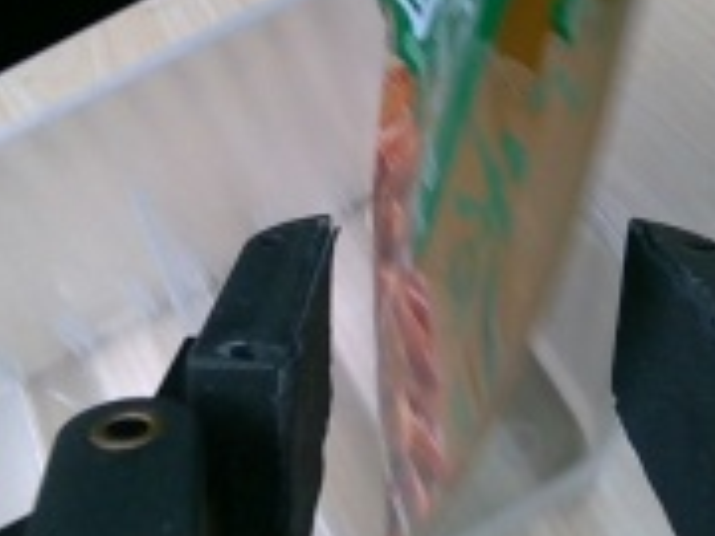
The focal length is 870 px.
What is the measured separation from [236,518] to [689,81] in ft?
0.929

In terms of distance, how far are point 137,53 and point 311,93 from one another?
134 mm

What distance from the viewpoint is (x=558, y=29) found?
105 millimetres

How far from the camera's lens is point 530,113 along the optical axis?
0.115 m

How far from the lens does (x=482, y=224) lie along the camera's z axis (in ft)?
0.446

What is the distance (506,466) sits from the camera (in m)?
0.257

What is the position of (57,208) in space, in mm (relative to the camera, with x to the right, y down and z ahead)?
(-90, -18, 262)

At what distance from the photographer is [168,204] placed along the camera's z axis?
281mm

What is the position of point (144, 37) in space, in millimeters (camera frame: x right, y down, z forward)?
(-93, -101, 378)

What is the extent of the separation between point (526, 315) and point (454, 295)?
0.051 m

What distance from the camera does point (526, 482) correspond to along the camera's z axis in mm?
252

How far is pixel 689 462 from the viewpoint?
0.272 ft

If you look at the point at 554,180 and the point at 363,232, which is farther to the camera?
the point at 363,232

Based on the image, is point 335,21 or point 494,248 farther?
point 335,21

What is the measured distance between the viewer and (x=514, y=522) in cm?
24.9

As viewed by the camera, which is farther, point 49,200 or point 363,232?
point 363,232

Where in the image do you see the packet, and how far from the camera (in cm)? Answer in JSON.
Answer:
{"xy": [506, 105], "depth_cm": 12.3}

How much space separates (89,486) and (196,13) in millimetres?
344
